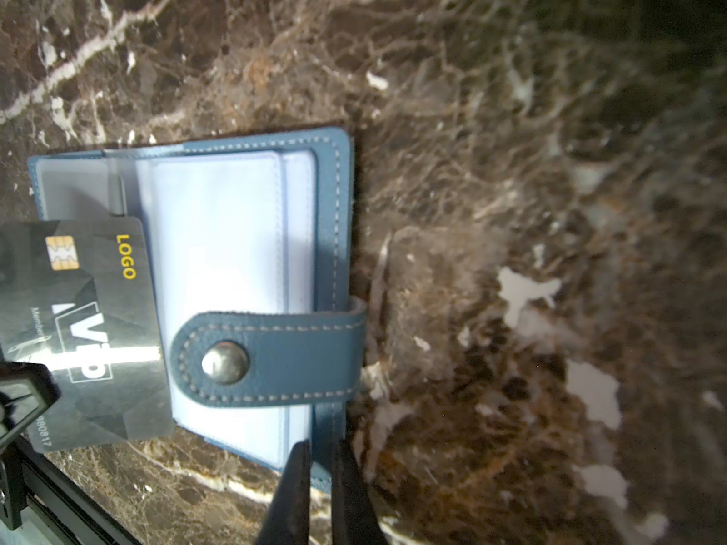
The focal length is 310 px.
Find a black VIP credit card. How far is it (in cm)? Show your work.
Pixel: (65, 275)
Edges: (54, 220), (88, 444)
Apparent size = √((88 - 54)² + (444 - 220)²) = 227 px
Real size ≈ 8.5 cm
Depth = focal length · real size / apparent size = 310 · 8.5 / 227 = 11.6 cm
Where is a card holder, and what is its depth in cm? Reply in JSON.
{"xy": [304, 349], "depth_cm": 7.0}
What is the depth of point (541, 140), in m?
0.063
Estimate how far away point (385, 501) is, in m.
0.095
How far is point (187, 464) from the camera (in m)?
0.138
